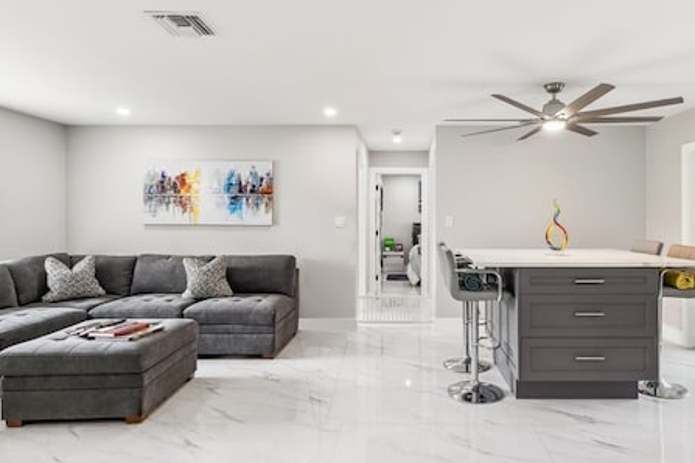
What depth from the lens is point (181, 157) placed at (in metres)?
5.84

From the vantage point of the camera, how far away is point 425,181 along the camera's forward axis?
726 cm

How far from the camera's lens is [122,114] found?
5262 mm

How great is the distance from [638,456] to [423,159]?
5696mm

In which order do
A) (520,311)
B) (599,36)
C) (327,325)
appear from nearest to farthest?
(599,36)
(520,311)
(327,325)

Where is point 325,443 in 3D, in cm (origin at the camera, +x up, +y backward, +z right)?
(-116, -277, -11)

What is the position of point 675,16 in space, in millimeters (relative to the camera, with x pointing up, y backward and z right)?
(1133, -2384, 1723)

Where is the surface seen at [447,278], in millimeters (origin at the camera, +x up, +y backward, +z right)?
(-339, -3509, 723)

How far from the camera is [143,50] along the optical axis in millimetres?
3315

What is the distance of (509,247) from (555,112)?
2.27 meters

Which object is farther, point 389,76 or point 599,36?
point 389,76

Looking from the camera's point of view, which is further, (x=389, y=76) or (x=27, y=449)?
(x=389, y=76)

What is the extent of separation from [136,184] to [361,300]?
3.10 meters

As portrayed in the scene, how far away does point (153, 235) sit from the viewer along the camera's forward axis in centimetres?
591

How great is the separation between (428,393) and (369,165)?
4.76 metres

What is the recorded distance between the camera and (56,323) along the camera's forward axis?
4189mm

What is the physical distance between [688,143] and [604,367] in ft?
8.73

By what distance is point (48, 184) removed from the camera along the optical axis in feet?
18.9

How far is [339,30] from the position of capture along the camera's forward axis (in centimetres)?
283

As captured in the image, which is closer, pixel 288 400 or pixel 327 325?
pixel 288 400

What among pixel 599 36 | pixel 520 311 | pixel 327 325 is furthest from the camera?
pixel 327 325

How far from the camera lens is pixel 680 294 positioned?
3.27 m

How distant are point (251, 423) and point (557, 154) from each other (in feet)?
13.9
